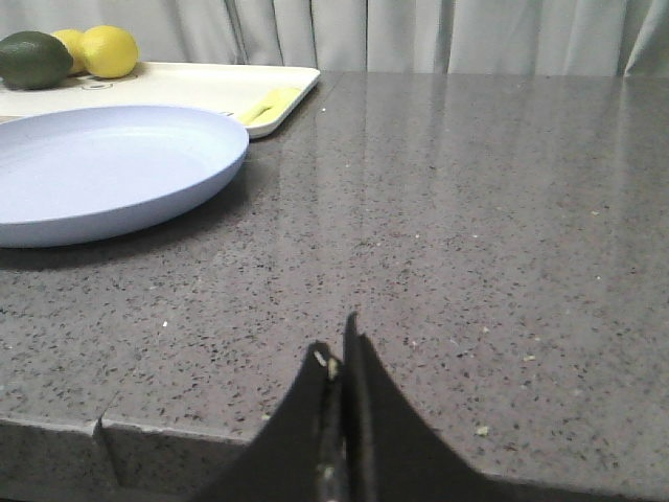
Operator: is the plate seen at (x=108, y=172) left of the jaws
Robot: yes
Operator: How far does the arm still need to advance before the fingertips are even with the plate seen at (x=108, y=172)? Round it.
Robot: 29 cm
